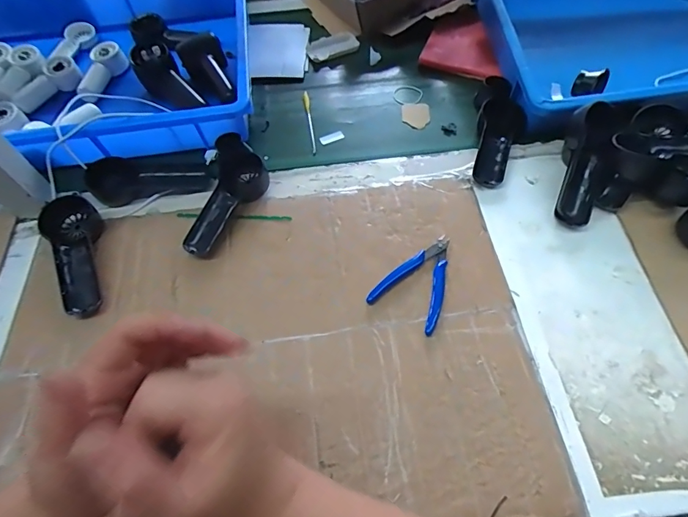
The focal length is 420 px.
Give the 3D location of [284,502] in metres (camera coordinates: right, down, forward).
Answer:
(-0.035, 0.141, 0.248)

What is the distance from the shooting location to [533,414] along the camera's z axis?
0.404 metres

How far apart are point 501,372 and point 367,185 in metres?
0.286

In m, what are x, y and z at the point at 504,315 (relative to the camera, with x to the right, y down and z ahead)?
(0.177, 0.062, 0.460)

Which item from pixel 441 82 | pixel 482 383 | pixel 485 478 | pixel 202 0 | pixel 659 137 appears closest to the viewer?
pixel 485 478

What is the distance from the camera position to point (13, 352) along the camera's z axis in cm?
44.6

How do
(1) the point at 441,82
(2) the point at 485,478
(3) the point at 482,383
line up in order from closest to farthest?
(2) the point at 485,478 < (3) the point at 482,383 < (1) the point at 441,82

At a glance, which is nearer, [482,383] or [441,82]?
[482,383]

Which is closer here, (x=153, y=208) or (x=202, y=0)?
(x=153, y=208)

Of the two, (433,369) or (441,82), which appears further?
(441,82)

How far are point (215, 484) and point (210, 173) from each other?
0.455 meters

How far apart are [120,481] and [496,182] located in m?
0.507

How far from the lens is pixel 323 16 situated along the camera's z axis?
31.67 inches

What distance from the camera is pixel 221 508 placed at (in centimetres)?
21.6

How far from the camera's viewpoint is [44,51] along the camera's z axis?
73.9cm

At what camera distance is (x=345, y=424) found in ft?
1.345

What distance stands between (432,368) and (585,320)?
177 mm

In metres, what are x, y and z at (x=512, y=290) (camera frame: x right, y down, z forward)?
(0.191, 0.036, 0.474)

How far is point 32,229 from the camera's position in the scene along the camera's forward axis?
548mm

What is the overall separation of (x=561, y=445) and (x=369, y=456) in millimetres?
178

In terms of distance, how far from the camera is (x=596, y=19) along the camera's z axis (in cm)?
69.7

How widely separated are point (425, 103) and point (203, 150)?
34.5cm

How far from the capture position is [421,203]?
0.541m
